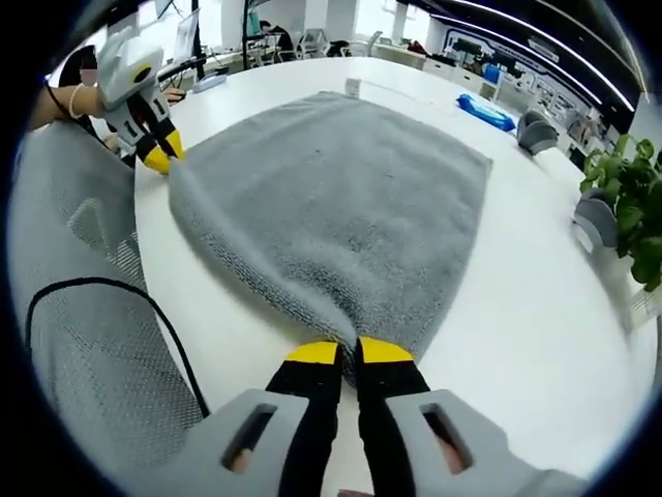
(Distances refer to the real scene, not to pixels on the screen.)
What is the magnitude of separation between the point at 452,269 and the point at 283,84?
0.548m

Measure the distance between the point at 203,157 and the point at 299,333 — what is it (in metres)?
0.238

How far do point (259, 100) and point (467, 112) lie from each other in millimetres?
505

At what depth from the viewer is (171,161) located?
0.620 ft

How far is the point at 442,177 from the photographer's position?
221 millimetres

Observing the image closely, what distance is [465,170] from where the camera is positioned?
23.9 centimetres

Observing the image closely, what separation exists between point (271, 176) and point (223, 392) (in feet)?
0.621

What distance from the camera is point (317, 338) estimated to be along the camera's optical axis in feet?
0.413

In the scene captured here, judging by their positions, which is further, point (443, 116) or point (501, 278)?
point (443, 116)

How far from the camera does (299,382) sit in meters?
0.067

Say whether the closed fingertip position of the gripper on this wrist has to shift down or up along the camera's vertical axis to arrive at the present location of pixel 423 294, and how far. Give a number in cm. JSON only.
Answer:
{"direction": "up", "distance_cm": 2.0}

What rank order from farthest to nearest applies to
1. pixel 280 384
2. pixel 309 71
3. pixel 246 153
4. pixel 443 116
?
1. pixel 309 71
2. pixel 443 116
3. pixel 246 153
4. pixel 280 384

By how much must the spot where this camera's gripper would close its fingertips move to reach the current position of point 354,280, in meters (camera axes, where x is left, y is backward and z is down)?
(0.004, -0.013, -0.031)

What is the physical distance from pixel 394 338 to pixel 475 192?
0.193 m

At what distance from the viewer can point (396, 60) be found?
2.417 metres

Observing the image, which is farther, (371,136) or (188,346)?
(371,136)

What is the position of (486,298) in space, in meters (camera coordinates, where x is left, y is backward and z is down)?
(-0.117, -0.145, 0.046)

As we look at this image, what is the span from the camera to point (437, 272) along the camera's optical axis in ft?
0.493

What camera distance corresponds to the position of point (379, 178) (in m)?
0.207

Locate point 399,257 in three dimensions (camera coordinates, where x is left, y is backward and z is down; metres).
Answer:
(-0.042, -0.155, 0.011)

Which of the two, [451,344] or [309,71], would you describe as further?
[309,71]

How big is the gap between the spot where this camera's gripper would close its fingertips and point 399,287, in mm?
39

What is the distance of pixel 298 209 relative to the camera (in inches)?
6.99

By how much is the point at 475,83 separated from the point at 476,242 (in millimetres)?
2753

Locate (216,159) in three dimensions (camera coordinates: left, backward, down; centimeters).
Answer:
(14.9, -21.6, -9.8)

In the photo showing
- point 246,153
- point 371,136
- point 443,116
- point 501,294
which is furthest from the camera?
point 443,116

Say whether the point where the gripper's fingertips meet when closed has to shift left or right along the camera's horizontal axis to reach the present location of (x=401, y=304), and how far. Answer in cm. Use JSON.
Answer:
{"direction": "right", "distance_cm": 2.7}
